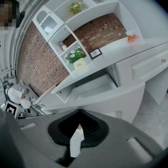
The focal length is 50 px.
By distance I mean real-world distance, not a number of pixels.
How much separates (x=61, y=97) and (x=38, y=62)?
4.025 ft

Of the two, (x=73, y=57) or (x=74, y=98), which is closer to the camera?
(x=73, y=57)

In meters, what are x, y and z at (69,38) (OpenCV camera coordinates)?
(-0.219, -0.721, 0.605)

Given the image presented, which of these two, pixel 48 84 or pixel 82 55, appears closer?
pixel 82 55

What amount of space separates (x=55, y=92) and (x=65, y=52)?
47.3 cm

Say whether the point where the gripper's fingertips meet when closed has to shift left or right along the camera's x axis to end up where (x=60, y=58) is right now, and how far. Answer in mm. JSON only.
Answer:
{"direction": "left", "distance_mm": 252}

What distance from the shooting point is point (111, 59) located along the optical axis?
178 millimetres

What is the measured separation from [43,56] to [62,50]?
61.9 cm

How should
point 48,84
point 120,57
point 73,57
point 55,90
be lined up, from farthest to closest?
point 48,84, point 73,57, point 55,90, point 120,57

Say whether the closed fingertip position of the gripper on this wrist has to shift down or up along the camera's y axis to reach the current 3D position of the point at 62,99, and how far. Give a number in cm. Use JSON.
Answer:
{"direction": "down", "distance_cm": 7.0}

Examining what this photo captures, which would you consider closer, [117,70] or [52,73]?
[117,70]

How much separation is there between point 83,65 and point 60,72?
28.73 inches

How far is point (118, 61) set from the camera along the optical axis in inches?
5.89

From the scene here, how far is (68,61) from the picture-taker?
37.8 centimetres

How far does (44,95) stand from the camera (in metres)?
0.68

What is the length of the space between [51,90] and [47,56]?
27.66 inches

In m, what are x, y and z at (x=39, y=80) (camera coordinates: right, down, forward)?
(-1.336, -0.115, 1.153)

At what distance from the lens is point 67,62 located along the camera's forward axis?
38.8cm

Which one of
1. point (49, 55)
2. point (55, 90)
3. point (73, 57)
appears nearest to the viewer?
point (55, 90)

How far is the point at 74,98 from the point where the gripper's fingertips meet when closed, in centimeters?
31.7

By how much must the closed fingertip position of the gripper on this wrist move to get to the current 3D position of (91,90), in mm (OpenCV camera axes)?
(83, 2, 322)

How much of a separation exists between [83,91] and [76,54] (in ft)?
1.09

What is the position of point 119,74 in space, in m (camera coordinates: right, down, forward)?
(0.140, -0.036, 0.173)

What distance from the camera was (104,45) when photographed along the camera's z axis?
0.62 meters

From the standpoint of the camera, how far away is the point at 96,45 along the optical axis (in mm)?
634

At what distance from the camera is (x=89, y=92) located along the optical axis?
1.345 feet

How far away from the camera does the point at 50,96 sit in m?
0.78
